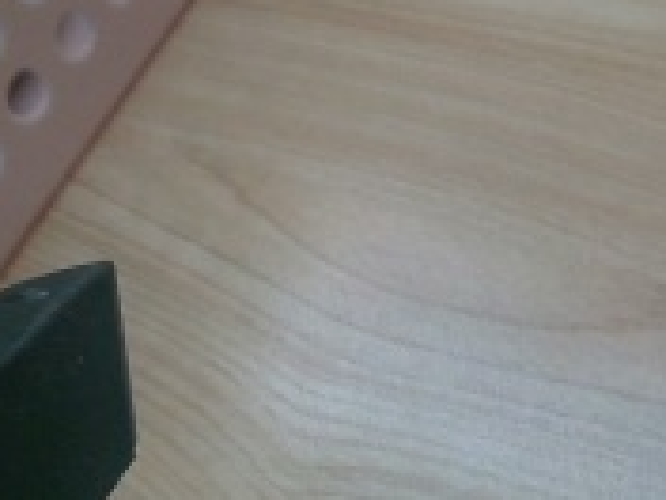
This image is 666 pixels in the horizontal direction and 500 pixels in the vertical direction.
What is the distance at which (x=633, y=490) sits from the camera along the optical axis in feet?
0.396

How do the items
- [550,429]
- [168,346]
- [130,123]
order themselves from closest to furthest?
[550,429]
[168,346]
[130,123]

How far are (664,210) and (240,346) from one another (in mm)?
80

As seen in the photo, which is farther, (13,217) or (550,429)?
(13,217)

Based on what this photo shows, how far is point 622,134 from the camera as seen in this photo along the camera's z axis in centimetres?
14.9

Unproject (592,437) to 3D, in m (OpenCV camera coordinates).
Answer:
(0.041, 0.030, 0.126)

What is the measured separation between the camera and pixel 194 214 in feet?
0.547

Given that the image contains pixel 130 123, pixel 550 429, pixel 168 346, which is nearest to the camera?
pixel 550 429

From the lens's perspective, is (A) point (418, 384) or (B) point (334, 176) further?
(B) point (334, 176)

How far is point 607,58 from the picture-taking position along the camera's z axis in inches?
6.20

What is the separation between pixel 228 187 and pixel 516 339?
0.066m

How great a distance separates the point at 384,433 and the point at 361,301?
0.025 metres

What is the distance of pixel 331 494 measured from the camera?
134 mm

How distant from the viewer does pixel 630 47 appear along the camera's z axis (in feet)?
0.516

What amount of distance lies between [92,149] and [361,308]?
71 mm

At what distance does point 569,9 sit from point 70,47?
9.9 cm

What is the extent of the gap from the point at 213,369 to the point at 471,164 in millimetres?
60

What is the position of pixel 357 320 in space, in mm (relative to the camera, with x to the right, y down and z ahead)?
(5, 12, 147)

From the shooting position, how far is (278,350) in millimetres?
148

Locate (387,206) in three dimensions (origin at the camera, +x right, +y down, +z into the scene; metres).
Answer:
(0.011, -0.008, 0.156)

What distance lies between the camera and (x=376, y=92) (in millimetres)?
169

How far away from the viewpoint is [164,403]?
0.150 metres

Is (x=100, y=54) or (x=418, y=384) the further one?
(x=100, y=54)
